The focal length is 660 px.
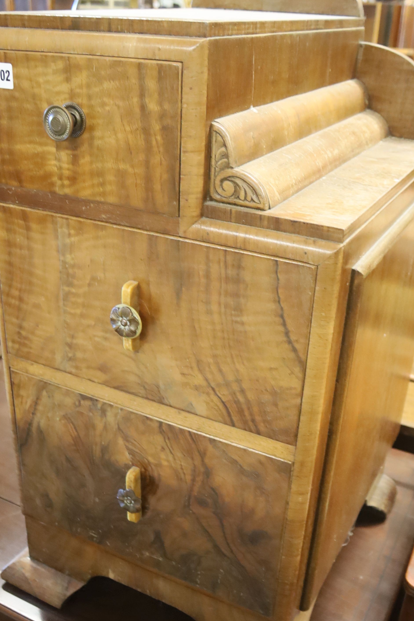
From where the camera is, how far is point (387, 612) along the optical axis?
107 centimetres

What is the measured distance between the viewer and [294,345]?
68 centimetres

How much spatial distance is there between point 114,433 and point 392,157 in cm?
54

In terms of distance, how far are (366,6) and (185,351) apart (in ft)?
12.0

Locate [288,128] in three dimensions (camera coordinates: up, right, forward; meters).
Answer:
(0.21, 0.10, 0.80)

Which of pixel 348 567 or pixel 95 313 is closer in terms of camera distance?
pixel 95 313

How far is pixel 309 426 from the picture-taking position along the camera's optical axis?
0.70m

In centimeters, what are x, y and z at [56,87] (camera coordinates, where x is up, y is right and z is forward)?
(24, -16, 73)

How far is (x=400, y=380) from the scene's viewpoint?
112 cm

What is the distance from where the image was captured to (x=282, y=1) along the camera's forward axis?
3.65 feet

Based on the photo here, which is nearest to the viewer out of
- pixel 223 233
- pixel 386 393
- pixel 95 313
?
pixel 223 233

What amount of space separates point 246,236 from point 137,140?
0.50 feet

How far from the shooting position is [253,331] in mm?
700

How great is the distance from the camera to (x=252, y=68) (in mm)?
733

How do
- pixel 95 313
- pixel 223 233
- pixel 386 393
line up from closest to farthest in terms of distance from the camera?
pixel 223 233, pixel 95 313, pixel 386 393

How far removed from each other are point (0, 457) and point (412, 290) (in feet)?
3.01

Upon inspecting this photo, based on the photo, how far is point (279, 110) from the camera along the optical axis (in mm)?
785

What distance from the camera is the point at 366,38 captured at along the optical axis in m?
3.79

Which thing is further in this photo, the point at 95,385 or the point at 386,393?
the point at 386,393

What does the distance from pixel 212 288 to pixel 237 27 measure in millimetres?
265

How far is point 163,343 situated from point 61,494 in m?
0.33

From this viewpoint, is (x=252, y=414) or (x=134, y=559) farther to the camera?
(x=134, y=559)

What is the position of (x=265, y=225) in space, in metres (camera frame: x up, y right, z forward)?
(0.08, 0.06, 0.67)
